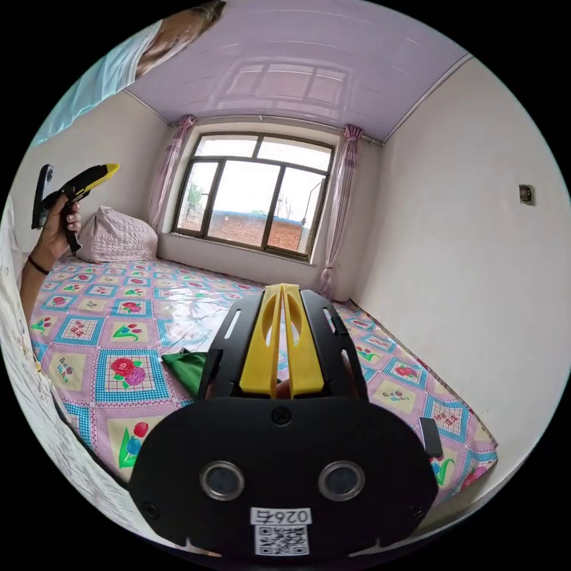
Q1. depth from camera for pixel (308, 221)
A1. 246.7cm

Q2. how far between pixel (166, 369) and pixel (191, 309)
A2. 63.5cm

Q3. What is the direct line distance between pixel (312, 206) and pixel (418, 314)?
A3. 211.5cm

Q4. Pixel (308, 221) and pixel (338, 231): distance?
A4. 53.3cm

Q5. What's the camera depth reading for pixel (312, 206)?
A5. 241.0cm

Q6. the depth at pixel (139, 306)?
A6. 85.9cm

